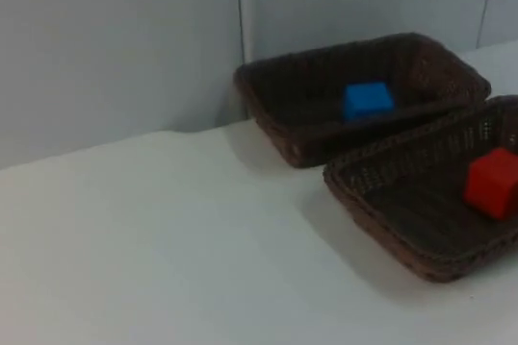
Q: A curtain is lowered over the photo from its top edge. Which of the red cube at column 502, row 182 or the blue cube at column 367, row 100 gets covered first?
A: the blue cube
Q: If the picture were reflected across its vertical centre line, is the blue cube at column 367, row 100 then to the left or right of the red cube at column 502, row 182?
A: right
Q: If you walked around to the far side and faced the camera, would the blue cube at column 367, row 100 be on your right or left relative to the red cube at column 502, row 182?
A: right
